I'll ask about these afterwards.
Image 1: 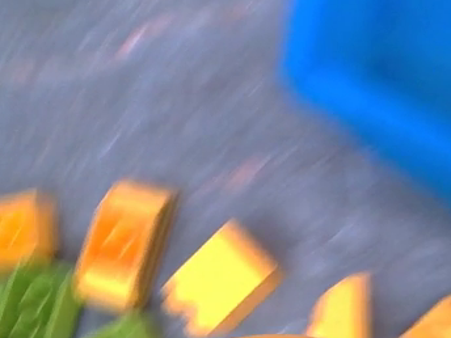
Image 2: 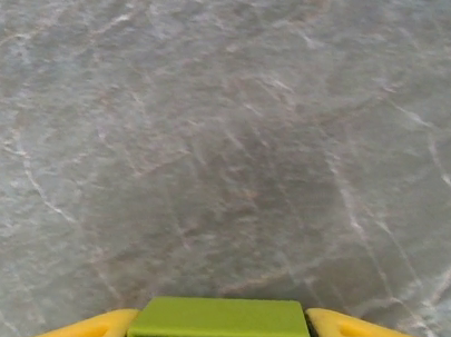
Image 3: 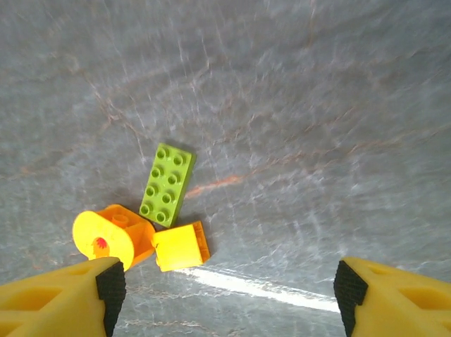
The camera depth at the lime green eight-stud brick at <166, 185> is 22.4 centimetres.
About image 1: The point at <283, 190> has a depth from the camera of 26.7 centimetres.
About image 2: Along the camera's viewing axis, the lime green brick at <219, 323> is 8.0 centimetres out.
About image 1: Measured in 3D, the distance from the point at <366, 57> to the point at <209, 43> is 9.4 centimetres.
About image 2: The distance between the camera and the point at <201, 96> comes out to 9.8 centimetres.
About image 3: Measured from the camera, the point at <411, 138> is 17.6 centimetres away.
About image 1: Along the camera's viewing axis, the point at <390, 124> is 20.4 centimetres out.
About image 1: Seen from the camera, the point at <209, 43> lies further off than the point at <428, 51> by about 4.5 centimetres.
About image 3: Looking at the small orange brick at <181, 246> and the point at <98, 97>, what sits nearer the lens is the small orange brick at <181, 246>.
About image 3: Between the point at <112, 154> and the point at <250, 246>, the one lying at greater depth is the point at <112, 154>.
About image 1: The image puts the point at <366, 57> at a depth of 26.3 centimetres.
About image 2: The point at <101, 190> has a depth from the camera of 10.0 centimetres.
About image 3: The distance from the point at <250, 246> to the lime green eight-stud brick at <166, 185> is 8.2 centimetres.
